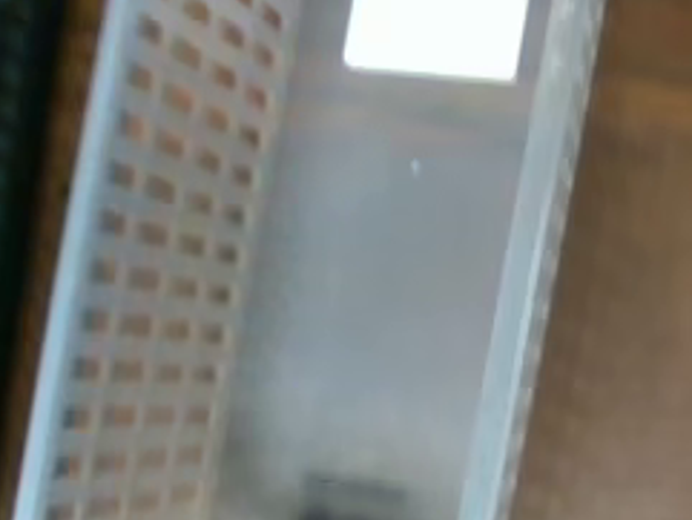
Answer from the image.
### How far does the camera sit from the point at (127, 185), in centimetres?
27.0

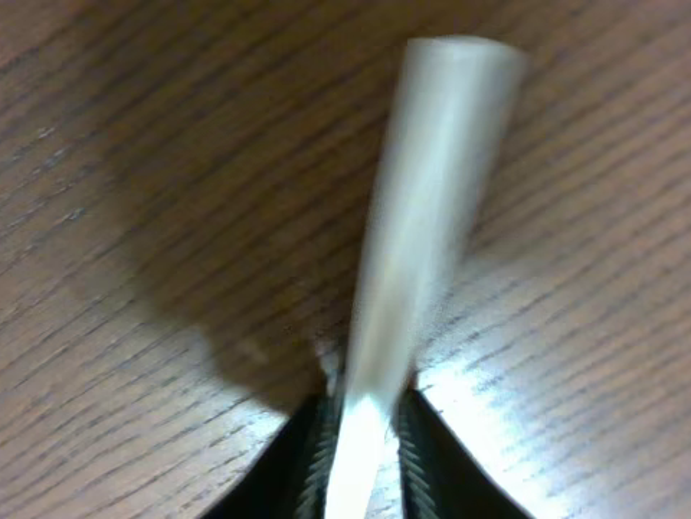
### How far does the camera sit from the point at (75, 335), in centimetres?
8.9

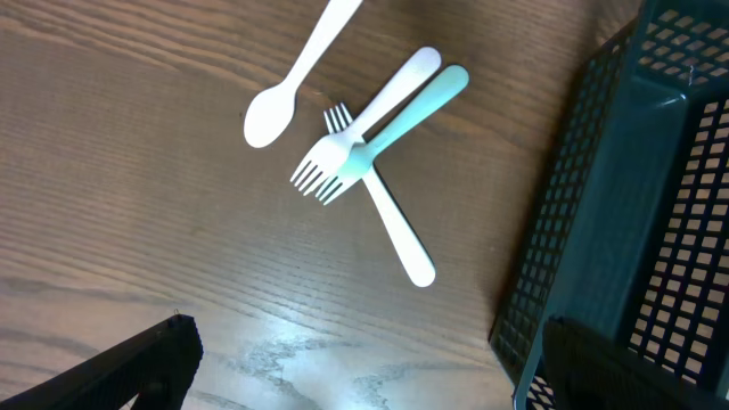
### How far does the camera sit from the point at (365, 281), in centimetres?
30.4

